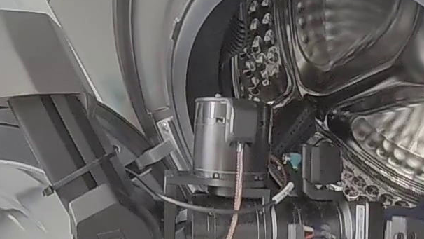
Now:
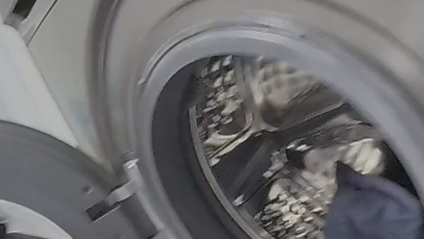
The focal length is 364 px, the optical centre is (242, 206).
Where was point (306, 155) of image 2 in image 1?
[351, 122]
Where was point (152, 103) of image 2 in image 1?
[188, 46]
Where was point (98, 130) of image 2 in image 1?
[127, 85]
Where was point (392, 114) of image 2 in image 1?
out of view
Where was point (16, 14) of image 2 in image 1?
out of view
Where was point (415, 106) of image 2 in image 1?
out of view
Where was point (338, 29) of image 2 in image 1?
out of view
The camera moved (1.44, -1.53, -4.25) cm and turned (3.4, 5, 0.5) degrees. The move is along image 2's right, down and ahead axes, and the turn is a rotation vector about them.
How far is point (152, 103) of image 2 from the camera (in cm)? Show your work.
In image 1: (188, 46)
Lens distortion: too large to triangulate
Depth ≈ 31.2 cm
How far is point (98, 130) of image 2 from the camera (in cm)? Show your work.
In image 1: (127, 85)
Lens distortion: too large to triangulate
Depth ≈ 40.7 cm
